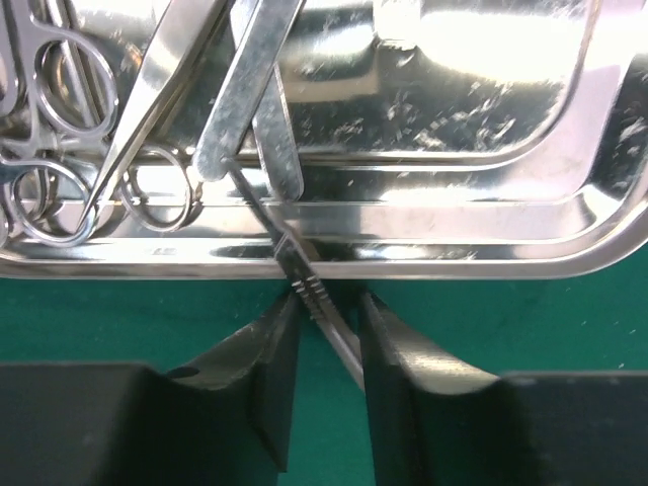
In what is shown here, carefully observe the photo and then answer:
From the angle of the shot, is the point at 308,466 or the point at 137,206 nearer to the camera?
the point at 137,206

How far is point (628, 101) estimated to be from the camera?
0.119m

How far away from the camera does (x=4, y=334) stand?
5.92 inches

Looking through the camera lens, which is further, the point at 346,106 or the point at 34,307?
the point at 34,307

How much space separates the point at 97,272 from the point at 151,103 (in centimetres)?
6.2

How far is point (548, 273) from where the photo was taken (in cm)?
13.9

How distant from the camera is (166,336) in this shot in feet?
0.505

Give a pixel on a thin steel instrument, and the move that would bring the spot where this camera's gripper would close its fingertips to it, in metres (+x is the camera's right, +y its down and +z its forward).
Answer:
(304, 284), offset (-0.008, -0.006, -0.015)

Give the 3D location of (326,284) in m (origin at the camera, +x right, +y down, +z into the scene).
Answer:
(-0.002, 0.013, 0.145)

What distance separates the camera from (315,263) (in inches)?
5.41

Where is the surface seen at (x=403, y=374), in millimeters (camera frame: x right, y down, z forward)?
(13, 22, 70)

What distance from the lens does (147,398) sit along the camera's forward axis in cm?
3.5

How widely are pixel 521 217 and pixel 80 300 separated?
16.0cm

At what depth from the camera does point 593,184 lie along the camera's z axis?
13.1 centimetres

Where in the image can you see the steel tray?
(455, 252)

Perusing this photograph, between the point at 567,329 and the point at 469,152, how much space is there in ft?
0.292

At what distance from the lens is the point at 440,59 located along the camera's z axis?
113mm

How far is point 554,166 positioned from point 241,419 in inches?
4.80

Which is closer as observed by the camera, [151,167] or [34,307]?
[151,167]
